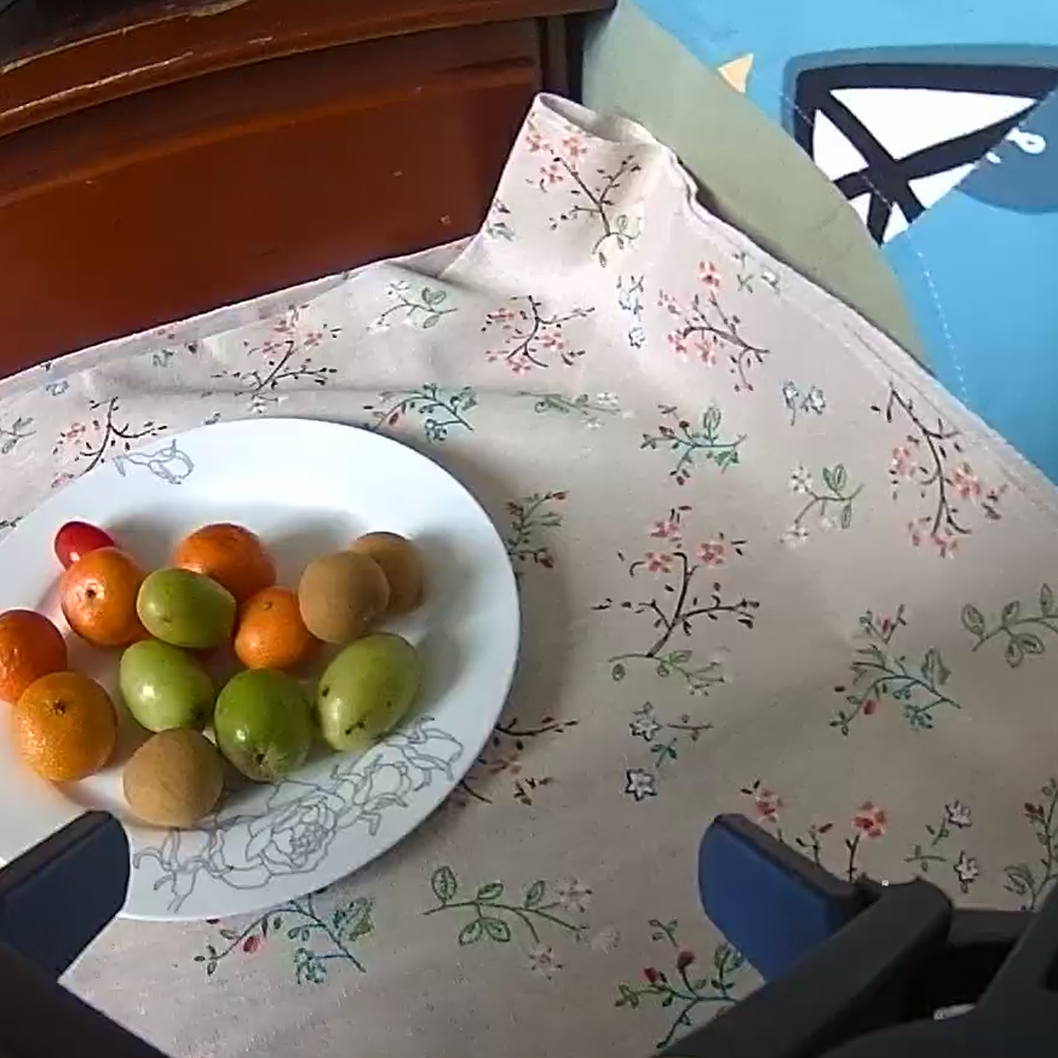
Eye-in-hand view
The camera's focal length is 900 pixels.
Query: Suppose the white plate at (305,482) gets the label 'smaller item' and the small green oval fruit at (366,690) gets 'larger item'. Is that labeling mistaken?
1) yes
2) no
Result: 1
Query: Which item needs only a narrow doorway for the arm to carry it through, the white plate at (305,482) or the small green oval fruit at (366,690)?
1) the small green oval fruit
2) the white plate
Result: 1
